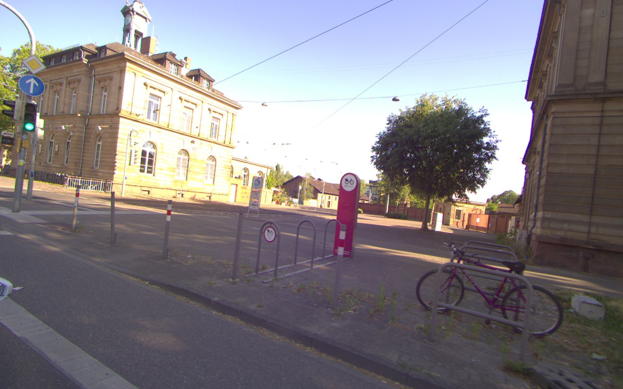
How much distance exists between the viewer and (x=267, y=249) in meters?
8.04

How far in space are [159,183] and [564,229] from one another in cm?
2804

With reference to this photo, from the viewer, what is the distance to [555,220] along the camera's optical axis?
1042cm

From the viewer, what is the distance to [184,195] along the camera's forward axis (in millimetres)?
30241

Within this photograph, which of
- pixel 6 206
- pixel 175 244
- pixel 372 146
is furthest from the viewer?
pixel 372 146

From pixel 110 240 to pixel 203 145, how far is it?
26.1m

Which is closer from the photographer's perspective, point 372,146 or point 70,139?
point 372,146

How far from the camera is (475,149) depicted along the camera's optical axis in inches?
770

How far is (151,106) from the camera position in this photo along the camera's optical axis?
27.1 meters

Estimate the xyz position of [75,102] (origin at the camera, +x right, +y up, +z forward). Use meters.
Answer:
(-20.51, 8.36, 27.64)

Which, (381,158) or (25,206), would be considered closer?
(25,206)

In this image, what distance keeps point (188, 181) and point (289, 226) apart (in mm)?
18558

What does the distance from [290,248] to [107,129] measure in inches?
949

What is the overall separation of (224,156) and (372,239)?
2457cm

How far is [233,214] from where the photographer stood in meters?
19.4

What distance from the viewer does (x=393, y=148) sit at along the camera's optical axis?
72.9ft

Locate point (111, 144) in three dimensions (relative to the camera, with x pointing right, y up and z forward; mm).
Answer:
(-15777, 4464, 25083)

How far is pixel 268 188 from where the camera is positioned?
162ft

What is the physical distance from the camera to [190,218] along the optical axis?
12.8m

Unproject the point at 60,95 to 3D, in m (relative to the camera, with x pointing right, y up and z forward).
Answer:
(-23.04, 9.48, 29.20)

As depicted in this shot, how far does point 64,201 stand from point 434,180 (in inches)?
795

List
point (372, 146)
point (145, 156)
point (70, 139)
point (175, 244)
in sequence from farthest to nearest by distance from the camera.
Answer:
point (145, 156), point (70, 139), point (372, 146), point (175, 244)

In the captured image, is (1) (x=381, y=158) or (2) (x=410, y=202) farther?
(2) (x=410, y=202)
